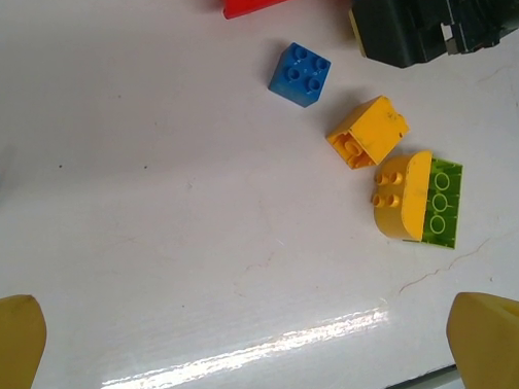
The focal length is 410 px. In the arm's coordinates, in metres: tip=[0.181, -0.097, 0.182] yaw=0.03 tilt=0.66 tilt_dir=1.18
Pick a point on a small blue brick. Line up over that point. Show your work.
Small blue brick: at (301, 73)
Going straight down, the gripper lands at: (163, 260)
Error right in the picture: about 0.086 m
Error up in the picture: about 0.120 m
Picture right, in the arm's axes = (cos(yaw), sin(yaw)) = (cos(0.03), sin(0.03)) = (1.000, 0.030)
Picture up, in the arm's axes = (-sin(yaw), cos(yaw)) = (-0.030, 1.000)
Move = error right * picture right + error up * picture up = 0.086 * (1.000, 0.030) + 0.120 * (-0.030, 1.000) = (0.082, 0.123) m
Target = tip + move = (0.181, -0.097) + (0.082, 0.123) = (0.263, 0.026) m
Length of the move = sqrt(0.082^2 + 0.123^2) = 0.148 m
Lined up before moving (within 0.02 m)? 0.148 >= 0.02, so no
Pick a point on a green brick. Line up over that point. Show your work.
Green brick: at (442, 206)
Going straight down, the gripper lands at: (163, 260)
Error right in the picture: about 0.198 m
Error up in the picture: about 0.032 m
Picture right, in the arm's axes = (cos(yaw), sin(yaw)) = (cos(0.03), sin(0.03)) = (1.000, 0.030)
Picture up, in the arm's axes = (-sin(yaw), cos(yaw)) = (-0.030, 1.000)
Move = error right * picture right + error up * picture up = 0.198 * (1.000, 0.030) + 0.032 * (-0.030, 1.000) = (0.197, 0.038) m
Target = tip + move = (0.181, -0.097) + (0.197, 0.038) = (0.378, -0.059) m
Length of the move = sqrt(0.197^2 + 0.038^2) = 0.201 m
Lined up before moving (within 0.02 m)? 0.201 >= 0.02, so no
